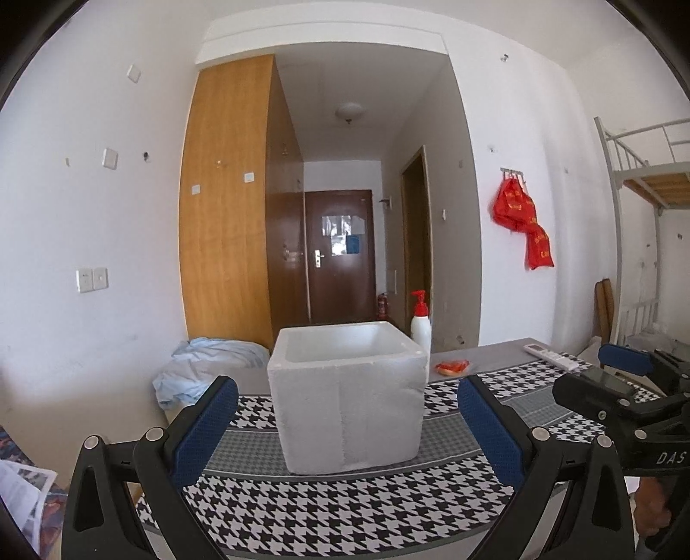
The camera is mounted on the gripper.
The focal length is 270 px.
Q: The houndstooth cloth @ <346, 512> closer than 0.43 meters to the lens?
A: Yes
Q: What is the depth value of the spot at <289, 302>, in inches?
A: The camera is 86.1 inches from the spot at <289, 302>.
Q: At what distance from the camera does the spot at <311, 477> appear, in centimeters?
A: Its depth is about 28.5 centimeters.
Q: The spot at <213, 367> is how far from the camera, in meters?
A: Looks like 1.183 meters.
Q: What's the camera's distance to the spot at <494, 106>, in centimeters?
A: Approximately 127.3 centimeters.
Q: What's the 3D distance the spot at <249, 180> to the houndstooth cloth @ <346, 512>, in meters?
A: I get 1.588 meters.
